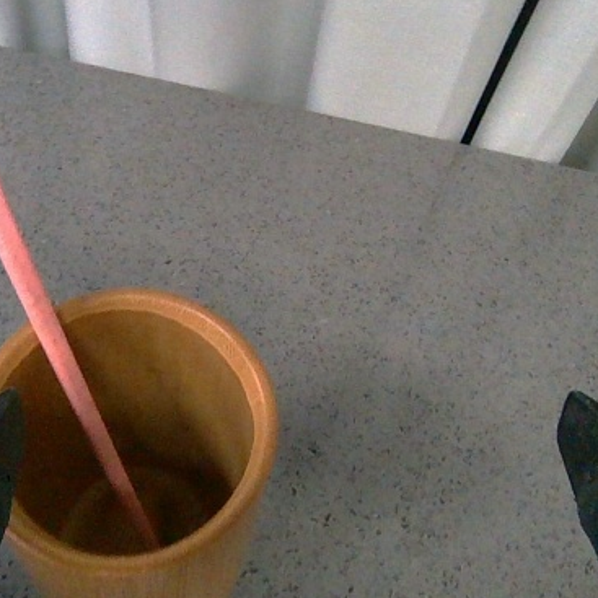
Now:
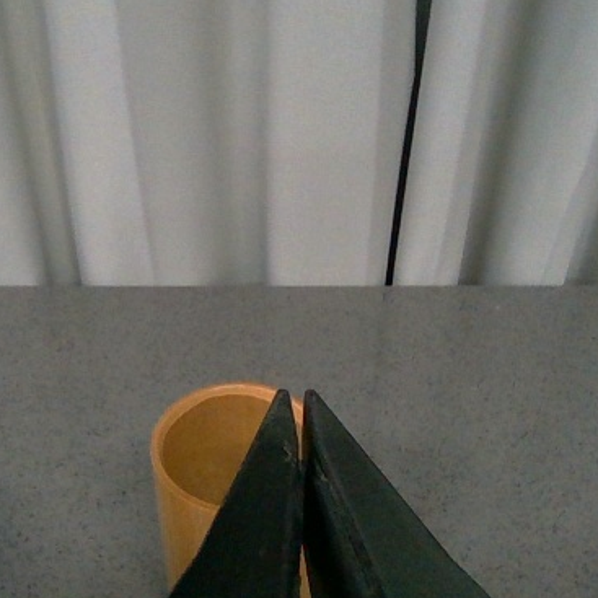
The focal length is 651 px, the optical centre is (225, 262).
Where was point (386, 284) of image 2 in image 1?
[463, 142]
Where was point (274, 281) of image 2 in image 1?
[313, 106]
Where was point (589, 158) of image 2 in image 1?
out of view
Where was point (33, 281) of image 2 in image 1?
[1, 39]
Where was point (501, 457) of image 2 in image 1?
[546, 437]
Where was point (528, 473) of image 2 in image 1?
hidden
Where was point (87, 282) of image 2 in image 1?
[70, 55]
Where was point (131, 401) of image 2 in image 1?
[72, 238]
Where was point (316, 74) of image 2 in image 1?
out of view
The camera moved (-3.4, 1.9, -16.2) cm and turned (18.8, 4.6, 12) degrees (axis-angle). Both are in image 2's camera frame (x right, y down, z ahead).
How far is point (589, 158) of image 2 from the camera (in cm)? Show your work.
In image 1: out of view, so can't triangulate
Depth ≈ 58.2 cm
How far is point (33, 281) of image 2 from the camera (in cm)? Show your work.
In image 1: (1, 39)
Lens distortion: small
Without the rotation = (1, 39) rotated by (-18.8, -4.6, -12) degrees = (-67, 311)
Disparity in x = -67 - 33 = -100 px
Pixels from centre = -67 - 225 = -292 px
Depth = (focal length · move right - pixels from centre · move ahead) / disparity = (651 · (-3.4) - (-292) · (-16.2)) / (-100) = (-2213.4 - 4730.4) / (-100) = -6943.8 / (-100) = 69.4 cm
